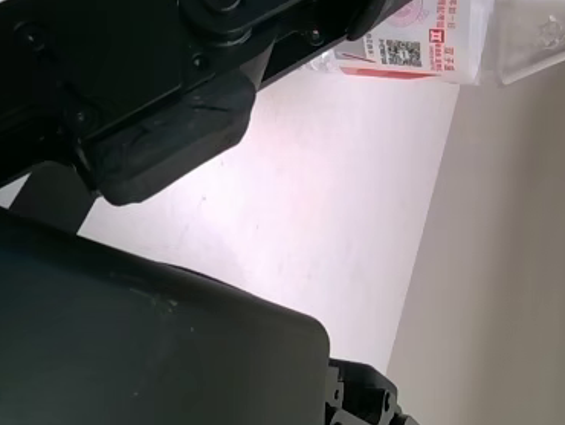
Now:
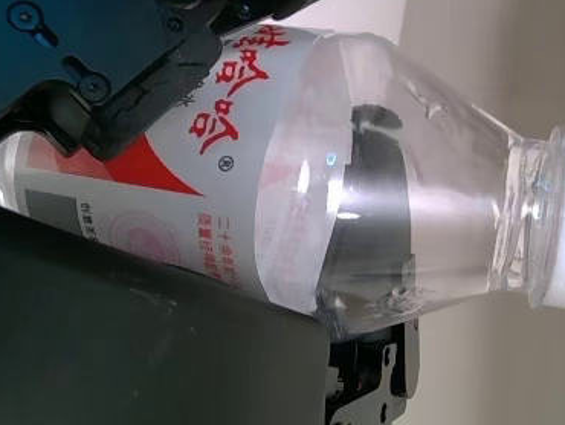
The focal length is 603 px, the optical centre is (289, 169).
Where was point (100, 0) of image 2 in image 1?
moved
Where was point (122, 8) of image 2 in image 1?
moved
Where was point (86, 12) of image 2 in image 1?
moved
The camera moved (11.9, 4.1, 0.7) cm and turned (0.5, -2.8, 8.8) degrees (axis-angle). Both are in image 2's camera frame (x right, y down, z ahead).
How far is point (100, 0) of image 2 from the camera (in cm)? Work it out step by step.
In image 1: it moved, so can't triangulate
Depth ≈ 7.7 cm
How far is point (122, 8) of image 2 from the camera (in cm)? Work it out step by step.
In image 1: it moved, so can't triangulate
Depth ≈ 7.8 cm
